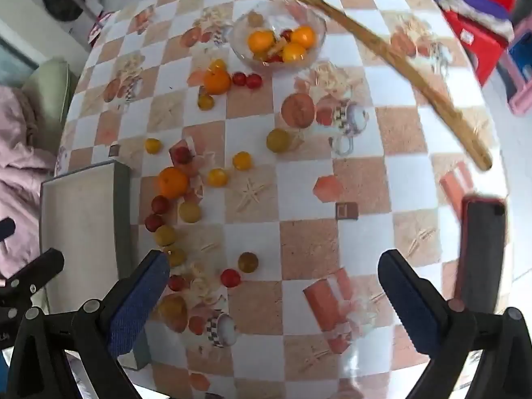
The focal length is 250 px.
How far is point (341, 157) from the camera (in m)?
0.28
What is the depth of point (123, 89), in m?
0.36
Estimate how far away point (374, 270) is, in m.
0.24
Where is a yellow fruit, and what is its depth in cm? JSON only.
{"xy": [151, 145], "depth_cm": 30.8}
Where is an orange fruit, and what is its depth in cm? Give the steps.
Pixel: (172, 180)
Edge pixels: (173, 166), (173, 198)
Span in pixels = 198 - 166 = 32 px
True span ≈ 3.8 cm
Depth = focal length · true span / span in pixels = 250 · 3.8 / 32 = 29.7 cm
